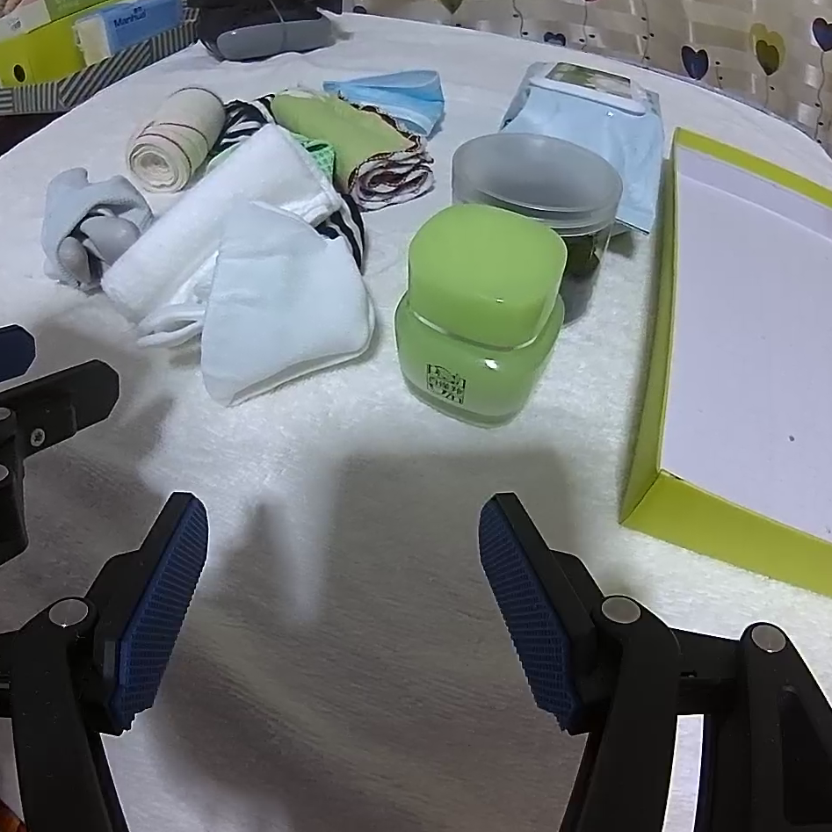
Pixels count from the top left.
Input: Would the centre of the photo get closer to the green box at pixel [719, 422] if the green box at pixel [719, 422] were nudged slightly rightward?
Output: no
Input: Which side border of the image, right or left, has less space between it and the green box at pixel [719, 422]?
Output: right
